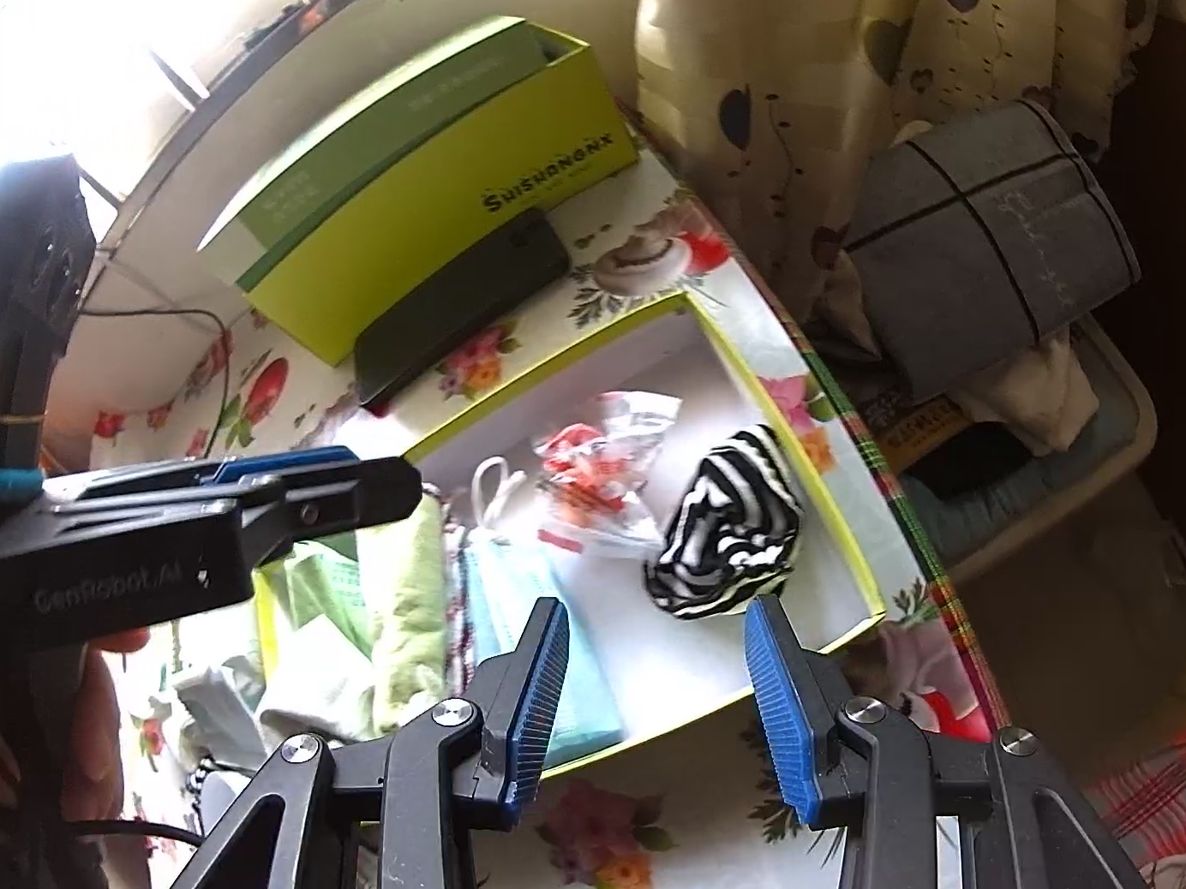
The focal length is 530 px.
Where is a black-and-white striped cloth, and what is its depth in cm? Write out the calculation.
Pixel: (737, 524)
Opposite edges: (692, 618), (780, 451)
Size in the image = √((780 − 692)² + (618 − 451)²) = 189 px
True size ≈ 6.6 cm
Distance = focal length × true size / size in the image = 530 × 6.6 / 189 = 18.5 cm
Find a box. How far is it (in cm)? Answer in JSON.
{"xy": [547, 137], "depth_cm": 27.8}
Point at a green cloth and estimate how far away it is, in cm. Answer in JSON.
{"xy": [398, 555], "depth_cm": 19.8}
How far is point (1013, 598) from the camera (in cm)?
64.2
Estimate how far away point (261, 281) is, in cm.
25.4
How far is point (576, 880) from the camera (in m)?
0.168
